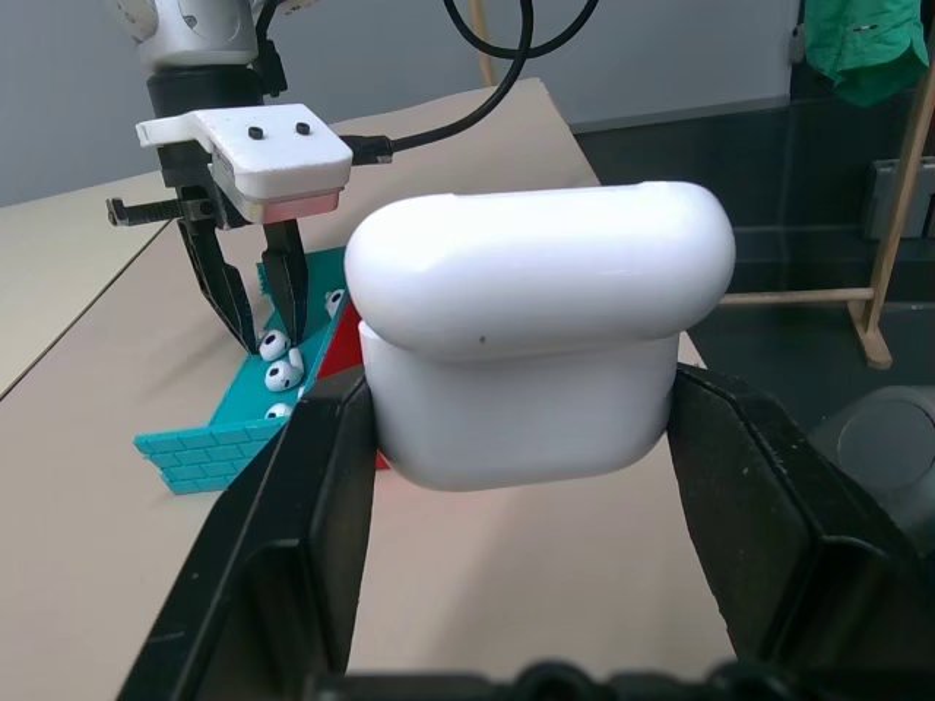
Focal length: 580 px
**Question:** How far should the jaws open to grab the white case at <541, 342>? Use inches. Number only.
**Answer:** 1.8

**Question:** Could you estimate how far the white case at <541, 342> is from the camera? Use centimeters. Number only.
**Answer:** 7.4

